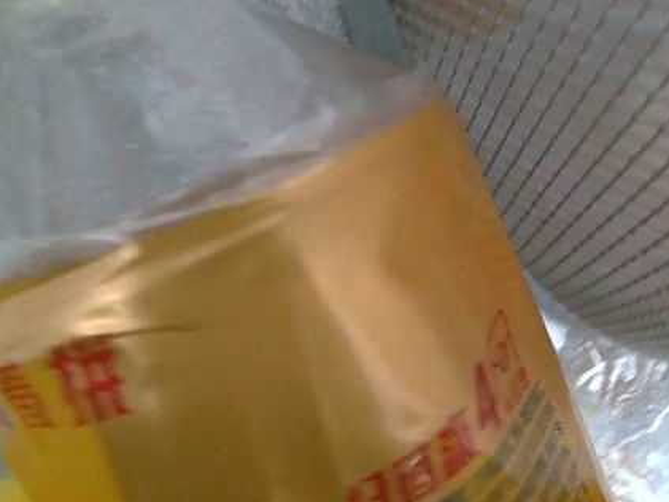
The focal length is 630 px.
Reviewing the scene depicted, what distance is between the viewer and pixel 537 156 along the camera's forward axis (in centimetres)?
9.3

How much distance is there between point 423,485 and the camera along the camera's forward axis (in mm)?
55

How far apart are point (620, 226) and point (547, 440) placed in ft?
0.126

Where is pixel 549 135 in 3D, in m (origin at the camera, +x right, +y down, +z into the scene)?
(0.031, -0.017, 0.089)

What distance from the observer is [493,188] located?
0.355 ft

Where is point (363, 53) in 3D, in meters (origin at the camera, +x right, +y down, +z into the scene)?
(0.005, -0.035, 0.112)

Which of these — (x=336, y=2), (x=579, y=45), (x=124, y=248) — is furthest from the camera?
(x=336, y=2)

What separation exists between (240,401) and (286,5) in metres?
0.087

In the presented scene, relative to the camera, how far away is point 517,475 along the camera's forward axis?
6.1 centimetres

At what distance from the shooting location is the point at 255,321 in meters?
0.051

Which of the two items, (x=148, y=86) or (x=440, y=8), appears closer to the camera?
(x=148, y=86)

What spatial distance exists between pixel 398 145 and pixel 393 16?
58 millimetres

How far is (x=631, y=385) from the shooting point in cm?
16.0

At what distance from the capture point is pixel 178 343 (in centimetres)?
5.0

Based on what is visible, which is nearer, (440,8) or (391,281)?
(391,281)

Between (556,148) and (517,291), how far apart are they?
1.19 inches

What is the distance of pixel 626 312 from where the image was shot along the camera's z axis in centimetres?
10.8

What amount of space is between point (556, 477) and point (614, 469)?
0.111 metres

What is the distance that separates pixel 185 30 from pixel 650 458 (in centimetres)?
16.3

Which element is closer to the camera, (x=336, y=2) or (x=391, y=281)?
(x=391, y=281)

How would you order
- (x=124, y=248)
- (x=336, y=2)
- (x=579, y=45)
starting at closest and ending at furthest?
1. (x=124, y=248)
2. (x=579, y=45)
3. (x=336, y=2)

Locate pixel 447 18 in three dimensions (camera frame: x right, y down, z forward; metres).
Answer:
(0.017, -0.035, 0.096)

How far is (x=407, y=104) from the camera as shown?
63 millimetres
